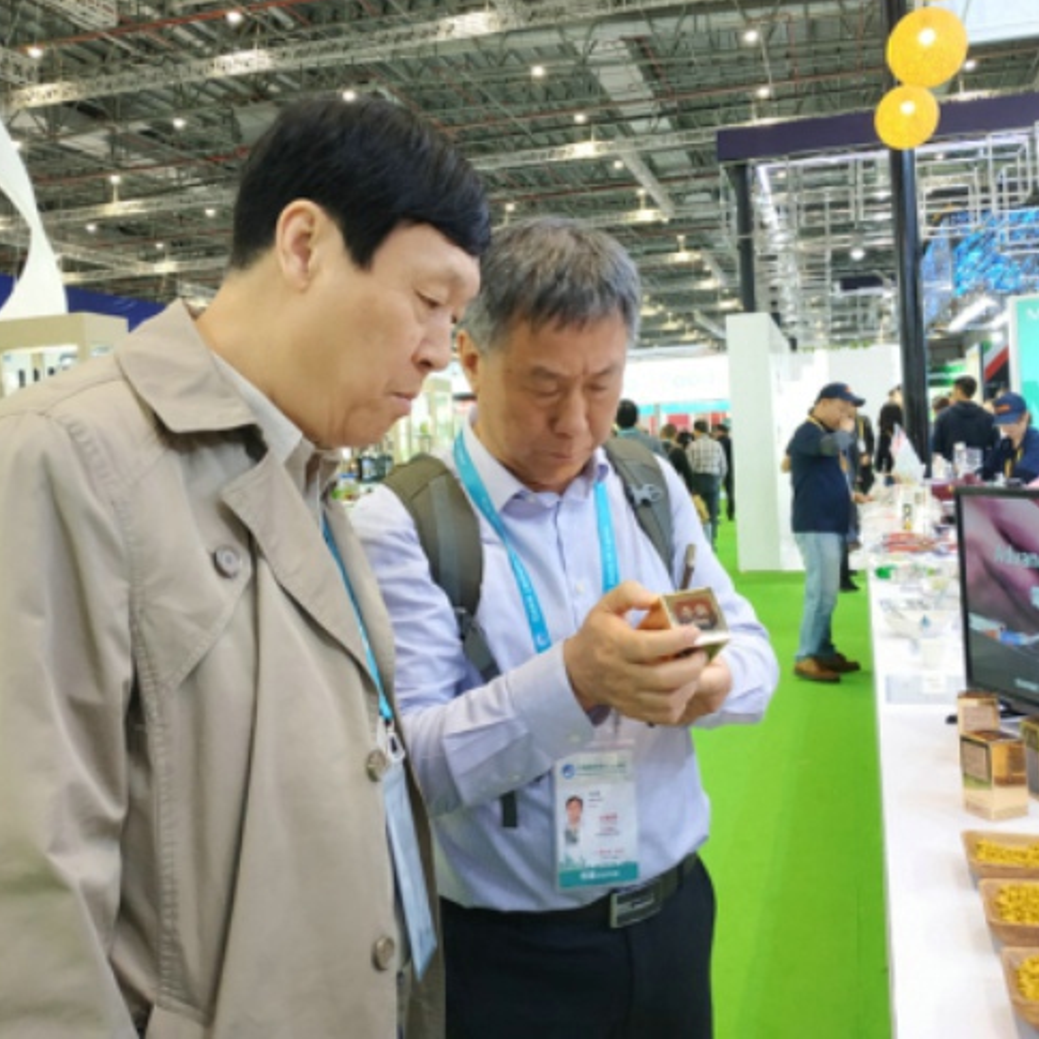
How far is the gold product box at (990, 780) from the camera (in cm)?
128.6
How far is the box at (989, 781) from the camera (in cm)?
128.6
